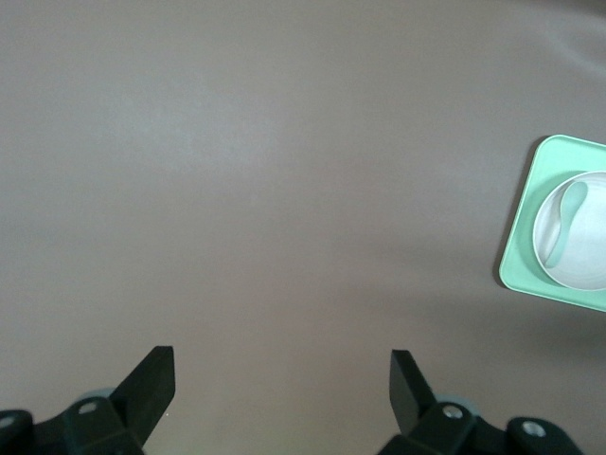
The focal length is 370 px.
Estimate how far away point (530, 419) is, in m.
0.100
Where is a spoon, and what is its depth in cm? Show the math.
Position in the image: (575, 194)
Edge pixels: (545, 267), (580, 182)
Size in pixels = √((580 − 545)² + (267 − 182)²) = 92 px
Physical size ≈ 14.7 cm
Depth = focal length × physical size ÷ size in pixels = 370 × 14.7 ÷ 92 = 59.1 cm
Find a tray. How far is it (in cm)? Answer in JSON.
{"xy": [562, 156], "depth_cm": 60.0}
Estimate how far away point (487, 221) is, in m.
0.617
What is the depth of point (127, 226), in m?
0.627
